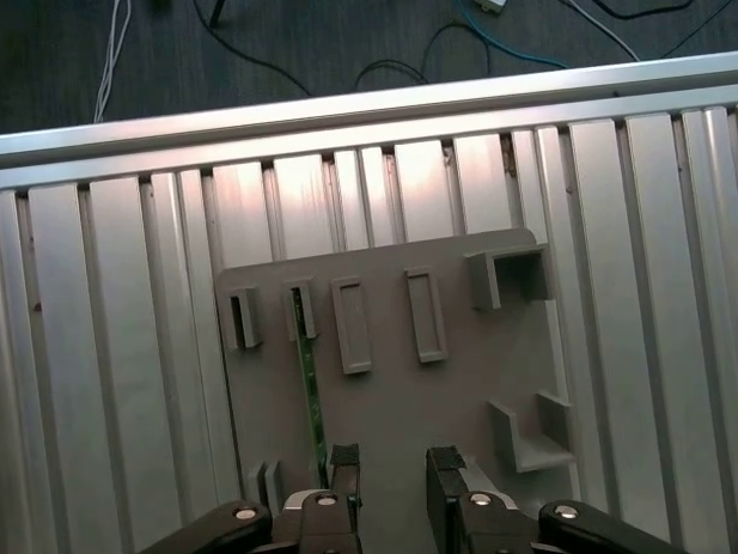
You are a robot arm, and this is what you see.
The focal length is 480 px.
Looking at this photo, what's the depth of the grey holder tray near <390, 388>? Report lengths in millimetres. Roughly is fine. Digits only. 299
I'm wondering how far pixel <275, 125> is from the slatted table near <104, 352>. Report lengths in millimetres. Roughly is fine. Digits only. 184
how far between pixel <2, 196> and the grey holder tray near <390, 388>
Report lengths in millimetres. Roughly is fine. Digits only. 277
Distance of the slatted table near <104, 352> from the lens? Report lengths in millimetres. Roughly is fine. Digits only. 302
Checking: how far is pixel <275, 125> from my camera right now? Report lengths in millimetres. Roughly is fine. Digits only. 309
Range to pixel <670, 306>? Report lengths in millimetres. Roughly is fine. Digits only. 317
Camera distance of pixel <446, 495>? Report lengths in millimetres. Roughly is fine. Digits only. 117
